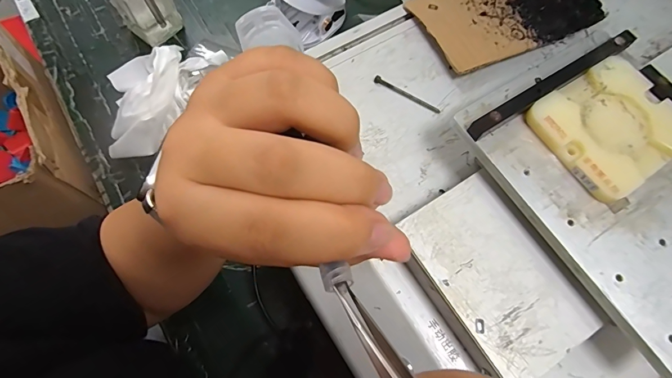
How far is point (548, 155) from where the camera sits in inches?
9.89

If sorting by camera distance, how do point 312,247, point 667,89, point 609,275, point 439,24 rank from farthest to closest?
point 439,24 → point 667,89 → point 609,275 → point 312,247

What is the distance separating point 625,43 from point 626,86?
37 millimetres

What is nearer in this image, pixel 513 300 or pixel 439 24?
pixel 513 300

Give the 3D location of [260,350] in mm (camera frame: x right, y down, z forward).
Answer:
(-74, 158, 372)

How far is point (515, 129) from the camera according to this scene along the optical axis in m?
0.257

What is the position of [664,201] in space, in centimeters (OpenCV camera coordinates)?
(21.1, 0.8, 24.4)

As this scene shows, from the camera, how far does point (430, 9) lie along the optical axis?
0.334 meters

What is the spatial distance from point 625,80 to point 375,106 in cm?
17.5

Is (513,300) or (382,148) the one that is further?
(382,148)

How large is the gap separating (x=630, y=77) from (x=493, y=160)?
122mm

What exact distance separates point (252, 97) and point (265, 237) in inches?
1.78

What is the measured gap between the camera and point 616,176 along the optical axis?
236mm

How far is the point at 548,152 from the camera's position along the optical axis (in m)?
0.251

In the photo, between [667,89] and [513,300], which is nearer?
[513,300]

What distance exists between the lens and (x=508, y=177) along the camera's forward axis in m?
0.243

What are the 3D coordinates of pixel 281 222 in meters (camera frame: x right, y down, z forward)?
(-0.015, 0.009, 0.107)

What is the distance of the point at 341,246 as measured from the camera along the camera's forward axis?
0.363 ft

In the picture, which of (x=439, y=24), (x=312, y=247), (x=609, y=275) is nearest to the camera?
(x=312, y=247)

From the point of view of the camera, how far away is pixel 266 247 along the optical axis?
0.354 feet

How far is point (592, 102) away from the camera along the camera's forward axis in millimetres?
261

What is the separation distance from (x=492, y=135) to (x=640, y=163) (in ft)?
0.311

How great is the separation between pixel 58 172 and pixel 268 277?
241 mm
